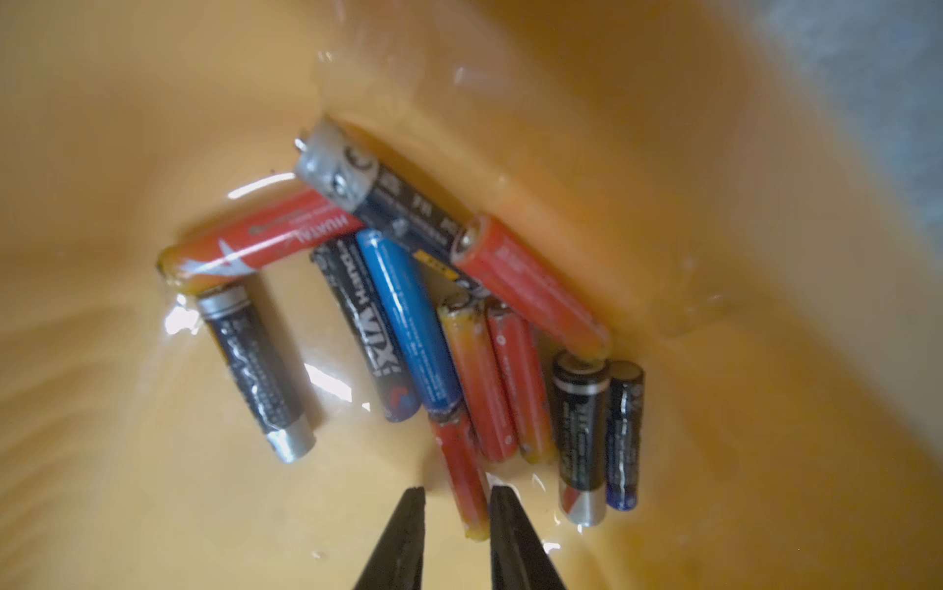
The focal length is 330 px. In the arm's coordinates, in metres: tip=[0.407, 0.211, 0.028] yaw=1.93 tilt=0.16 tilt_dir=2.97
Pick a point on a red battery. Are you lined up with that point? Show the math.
Red battery: pixel (464, 475)
Going straight down, the gripper lands at: (458, 502)
Gap right in the picture ≈ 0.002 m
Gap up in the picture ≈ 0.010 m
Picture right, in the arm's axes = (cos(yaw), sin(yaw)) = (cos(1.93), sin(1.93)) = (-0.352, 0.936)
Picture up, in the arm's axes = (-sin(yaw), cos(yaw)) = (-0.936, -0.352)
Move = gap right * picture right + gap up * picture up = 0.002 * (-0.352, 0.936) + 0.010 * (-0.936, -0.352) = (-0.010, -0.002) m
New position = tip + move = (0.407, 0.211) + (-0.010, -0.002) = (0.397, 0.209) m
Length of the move = sqrt((-0.010)^2 + (-0.002)^2) = 0.010 m
Lined up (within 0.02 m)? 0.010 < 0.02, so yes
